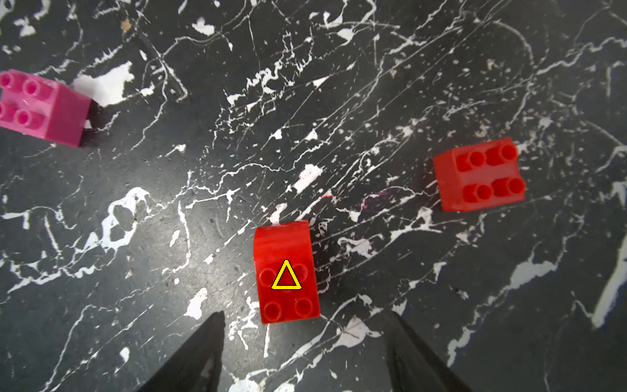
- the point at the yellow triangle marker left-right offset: 0.9 centimeters to the left
